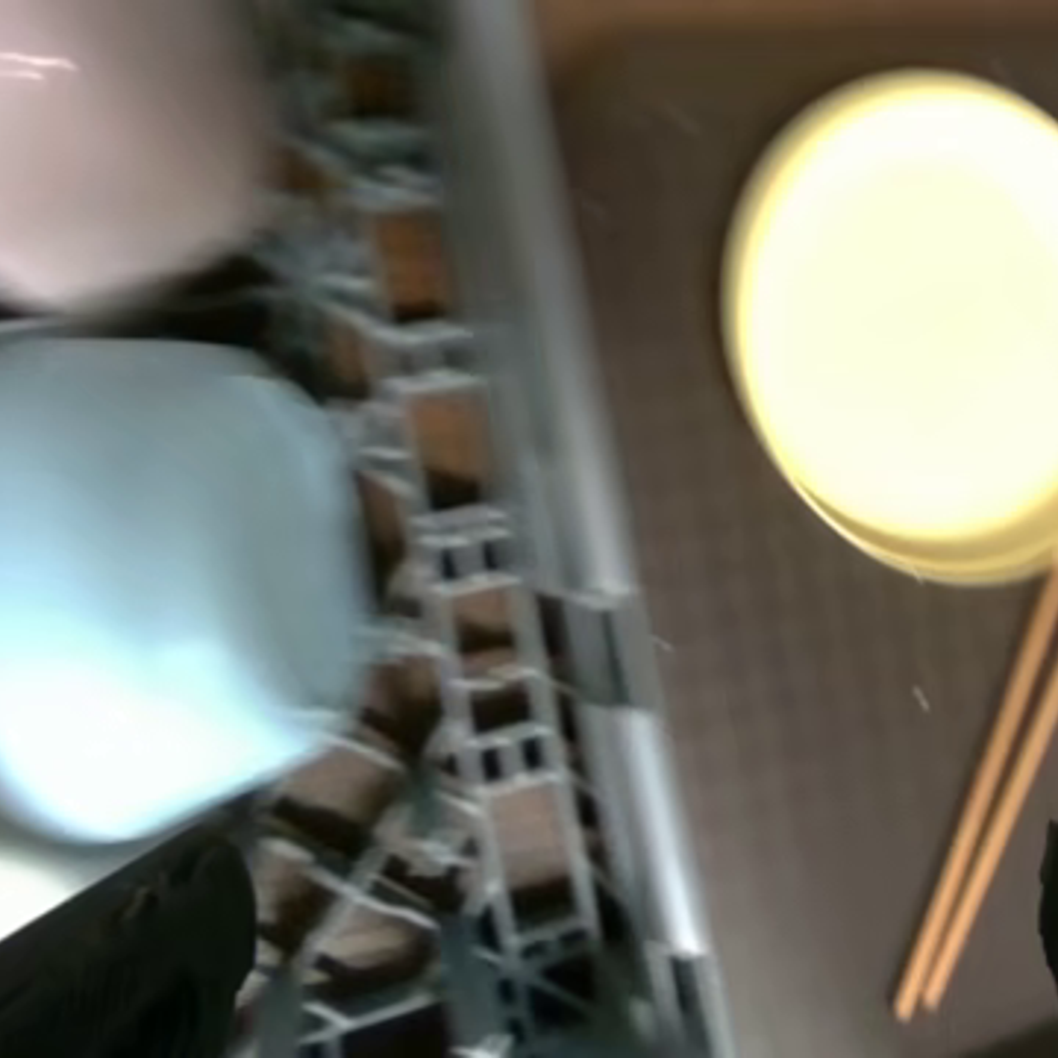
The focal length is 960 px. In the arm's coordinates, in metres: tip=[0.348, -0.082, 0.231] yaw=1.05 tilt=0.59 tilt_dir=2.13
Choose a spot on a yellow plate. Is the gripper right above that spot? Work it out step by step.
Yellow plate: pixel (944, 318)
Going straight down, the gripper lands at: (423, 668)
Gap right in the image ≈ 0.199 m
Gap up in the image ≈ 0.135 m
Image right, in the arm's axes = (cos(yaw), sin(yaw)) = (cos(1.05), sin(1.05)) = (0.498, 0.867)
Image up, in the arm's axes = (-sin(yaw), cos(yaw)) = (-0.867, 0.498)
Move = gap right · image right + gap up · image up = 0.199 · (0.498, 0.867) + 0.135 · (-0.867, 0.498) = (-0.018, 0.240) m
Goal = tip + move = (0.348, -0.082) + (-0.018, 0.240) = (0.330, 0.158) m
Distance to move = √((-0.018)² + 0.240²) = 0.241 m
Lined up (within 0.02 m)? 0.241 ≥ 0.02, so no
